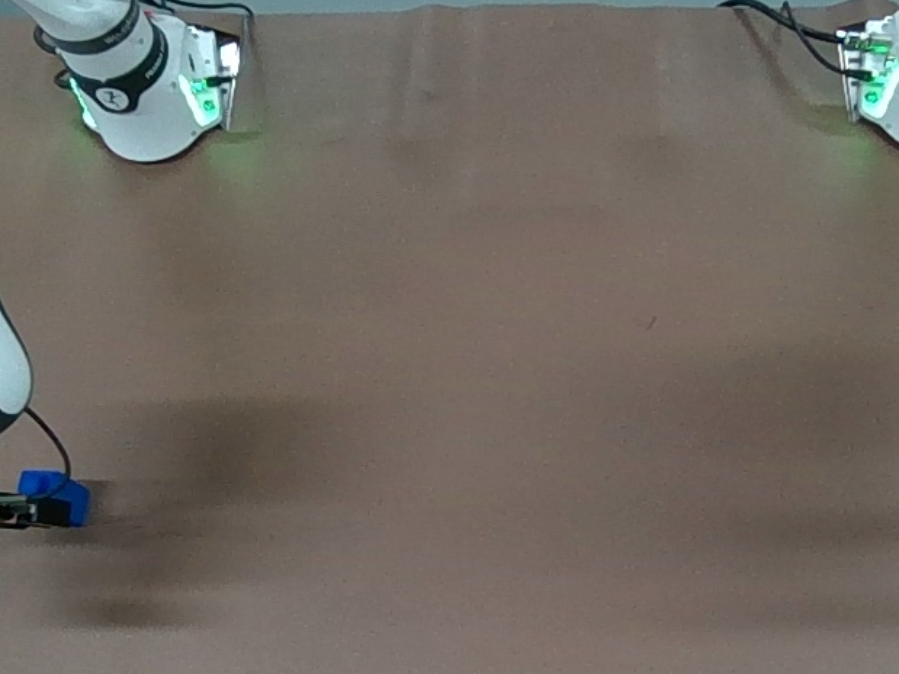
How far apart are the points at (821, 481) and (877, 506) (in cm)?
6.9
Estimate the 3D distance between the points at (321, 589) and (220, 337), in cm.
35.6
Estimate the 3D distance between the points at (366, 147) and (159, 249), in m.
0.306
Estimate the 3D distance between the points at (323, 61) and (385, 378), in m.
0.501
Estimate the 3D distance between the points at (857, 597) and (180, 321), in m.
0.885
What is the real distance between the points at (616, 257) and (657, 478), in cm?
30.4
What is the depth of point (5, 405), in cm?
73.2
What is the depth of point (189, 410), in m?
1.174
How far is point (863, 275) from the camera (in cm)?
121.4
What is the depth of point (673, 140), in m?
1.286
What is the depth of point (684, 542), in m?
1.098
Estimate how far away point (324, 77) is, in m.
1.343
